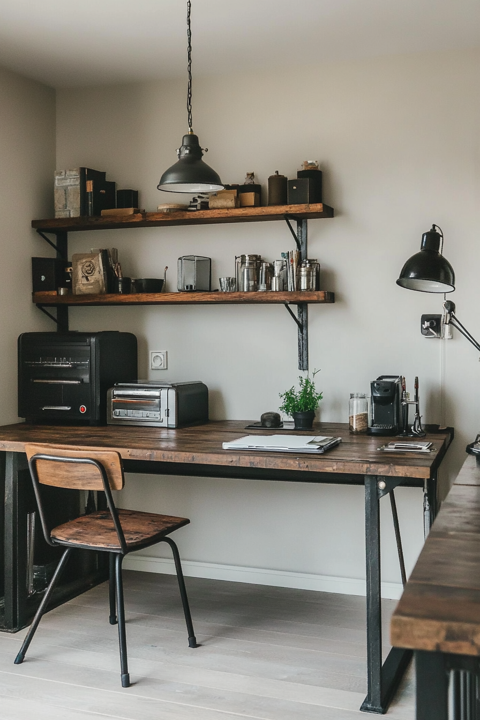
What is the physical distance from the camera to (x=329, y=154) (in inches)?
131

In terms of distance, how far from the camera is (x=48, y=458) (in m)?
2.43

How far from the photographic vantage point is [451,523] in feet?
4.98

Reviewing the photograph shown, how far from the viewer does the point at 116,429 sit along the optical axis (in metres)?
3.20

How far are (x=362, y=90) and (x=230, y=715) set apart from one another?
8.83ft

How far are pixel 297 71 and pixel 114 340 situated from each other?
1.59m

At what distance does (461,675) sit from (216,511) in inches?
92.5

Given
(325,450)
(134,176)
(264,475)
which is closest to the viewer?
(325,450)

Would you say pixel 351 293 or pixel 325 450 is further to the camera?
pixel 351 293

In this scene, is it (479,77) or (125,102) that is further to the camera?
(125,102)

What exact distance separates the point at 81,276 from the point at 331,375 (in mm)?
1361

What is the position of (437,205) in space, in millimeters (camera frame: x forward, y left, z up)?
(3143, -897, 700)

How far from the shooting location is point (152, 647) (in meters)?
2.76

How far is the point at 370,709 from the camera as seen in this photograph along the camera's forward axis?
2266 millimetres

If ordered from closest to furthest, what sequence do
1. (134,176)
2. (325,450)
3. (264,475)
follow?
(325,450) → (264,475) → (134,176)

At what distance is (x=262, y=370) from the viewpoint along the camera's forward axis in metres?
3.46

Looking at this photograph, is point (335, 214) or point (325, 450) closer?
point (325, 450)

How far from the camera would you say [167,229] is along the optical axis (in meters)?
3.61

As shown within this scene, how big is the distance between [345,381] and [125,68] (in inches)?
74.8

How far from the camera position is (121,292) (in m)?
3.50

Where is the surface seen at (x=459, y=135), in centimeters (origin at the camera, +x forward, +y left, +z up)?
(310, -98, 100)

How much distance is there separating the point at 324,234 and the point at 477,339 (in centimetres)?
86

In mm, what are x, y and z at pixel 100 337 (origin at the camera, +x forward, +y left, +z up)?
(3312, 666, 109)
